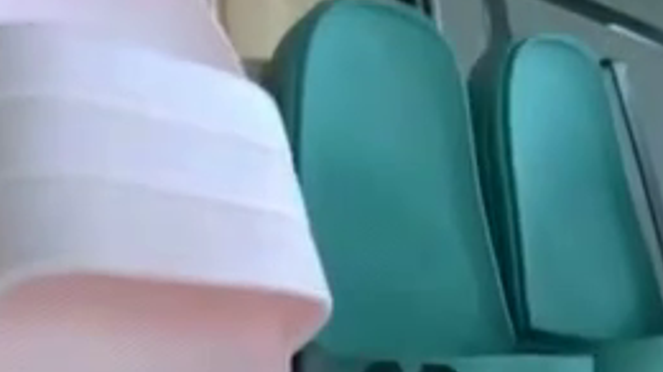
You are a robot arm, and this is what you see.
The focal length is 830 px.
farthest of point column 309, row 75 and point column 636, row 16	point column 636, row 16
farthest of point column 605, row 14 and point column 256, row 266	point column 605, row 14
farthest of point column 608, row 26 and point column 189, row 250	point column 608, row 26
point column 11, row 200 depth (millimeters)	189
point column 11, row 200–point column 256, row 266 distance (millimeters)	59
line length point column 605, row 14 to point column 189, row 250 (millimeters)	2437
